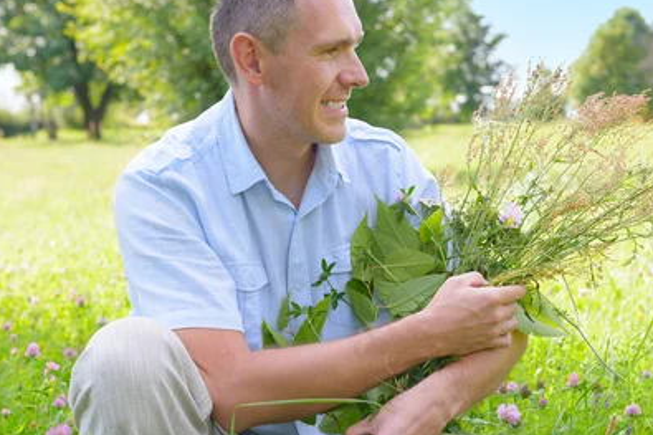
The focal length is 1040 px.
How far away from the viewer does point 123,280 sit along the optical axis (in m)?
6.52

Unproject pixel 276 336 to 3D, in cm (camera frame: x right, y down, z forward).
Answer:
(-13, 30, 262)

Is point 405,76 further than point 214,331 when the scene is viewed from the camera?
Yes

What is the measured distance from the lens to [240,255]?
8.82 ft

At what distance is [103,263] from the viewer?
23.7 ft

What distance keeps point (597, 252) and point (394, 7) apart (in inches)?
533

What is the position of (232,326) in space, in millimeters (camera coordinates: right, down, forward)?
(-224, 260, 2470)

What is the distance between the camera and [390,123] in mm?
15758

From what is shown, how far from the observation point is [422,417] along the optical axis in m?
2.40

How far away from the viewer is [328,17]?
107 inches

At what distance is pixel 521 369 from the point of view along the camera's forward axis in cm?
385

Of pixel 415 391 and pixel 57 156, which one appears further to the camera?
pixel 57 156

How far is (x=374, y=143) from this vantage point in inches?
117

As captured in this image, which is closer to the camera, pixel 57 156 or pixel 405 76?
pixel 405 76

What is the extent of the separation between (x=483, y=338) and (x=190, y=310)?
0.70 m

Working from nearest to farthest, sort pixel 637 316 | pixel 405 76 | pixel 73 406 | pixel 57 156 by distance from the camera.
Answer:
pixel 73 406
pixel 637 316
pixel 405 76
pixel 57 156

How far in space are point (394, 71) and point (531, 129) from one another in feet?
43.5

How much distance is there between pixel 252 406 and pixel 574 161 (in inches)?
37.8

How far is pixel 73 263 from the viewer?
23.7 ft

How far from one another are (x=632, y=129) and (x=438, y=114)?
42.8 metres

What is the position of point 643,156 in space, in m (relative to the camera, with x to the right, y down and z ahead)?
(0.82, -0.16, 2.66)

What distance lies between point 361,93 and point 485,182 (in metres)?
13.3

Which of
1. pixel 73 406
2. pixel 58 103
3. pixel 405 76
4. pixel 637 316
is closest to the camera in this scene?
pixel 73 406
